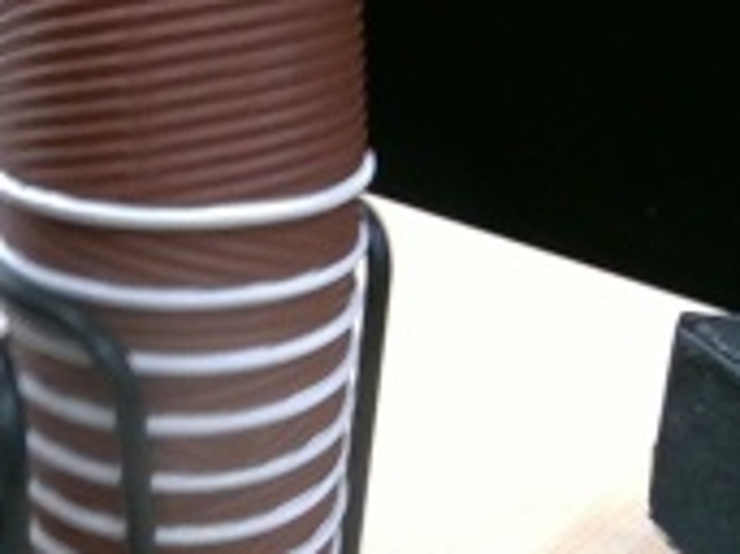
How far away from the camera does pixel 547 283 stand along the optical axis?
21.12 inches

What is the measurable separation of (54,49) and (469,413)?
0.888 ft

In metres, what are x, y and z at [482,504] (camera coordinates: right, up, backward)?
(0.039, -0.083, -0.348)

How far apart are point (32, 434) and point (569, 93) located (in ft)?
3.372

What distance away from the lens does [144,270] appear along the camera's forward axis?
18.2 centimetres

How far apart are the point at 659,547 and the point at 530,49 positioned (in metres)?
0.915

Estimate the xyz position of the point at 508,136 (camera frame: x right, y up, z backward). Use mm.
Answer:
(166, 173, -1214)

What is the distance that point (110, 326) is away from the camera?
18.5cm

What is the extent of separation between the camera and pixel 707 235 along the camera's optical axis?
109.1cm

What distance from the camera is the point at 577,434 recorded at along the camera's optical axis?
1.301ft

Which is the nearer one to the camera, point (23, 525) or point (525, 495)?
point (23, 525)

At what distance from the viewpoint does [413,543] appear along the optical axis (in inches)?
12.75

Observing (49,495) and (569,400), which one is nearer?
(49,495)

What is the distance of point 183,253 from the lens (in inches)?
7.21

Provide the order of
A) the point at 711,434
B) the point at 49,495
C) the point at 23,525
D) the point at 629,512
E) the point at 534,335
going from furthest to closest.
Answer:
the point at 534,335
the point at 629,512
the point at 49,495
the point at 23,525
the point at 711,434

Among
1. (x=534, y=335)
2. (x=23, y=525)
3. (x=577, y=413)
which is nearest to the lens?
(x=23, y=525)

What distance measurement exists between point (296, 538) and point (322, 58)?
0.367 ft

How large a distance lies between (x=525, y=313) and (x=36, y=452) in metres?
0.333

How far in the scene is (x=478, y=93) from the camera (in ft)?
4.023

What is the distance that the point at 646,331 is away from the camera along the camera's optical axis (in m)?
0.492

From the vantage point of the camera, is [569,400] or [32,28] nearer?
[32,28]

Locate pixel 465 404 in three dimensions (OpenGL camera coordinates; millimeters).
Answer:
(39, -55, -413)

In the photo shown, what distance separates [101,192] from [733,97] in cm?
98.1
